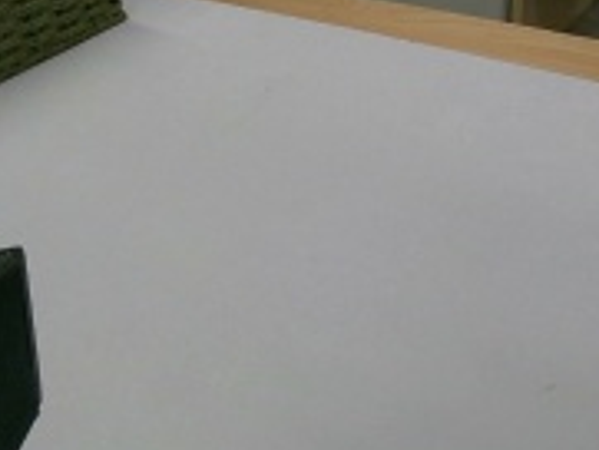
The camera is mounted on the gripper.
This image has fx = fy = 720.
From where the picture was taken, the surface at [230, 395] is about 0.267 m away.
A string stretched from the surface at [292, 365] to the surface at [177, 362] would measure 0.046 m.
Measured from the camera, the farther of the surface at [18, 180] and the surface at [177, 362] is the surface at [18, 180].
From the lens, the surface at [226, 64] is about 0.483 m away.
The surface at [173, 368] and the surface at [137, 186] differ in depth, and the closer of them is the surface at [173, 368].
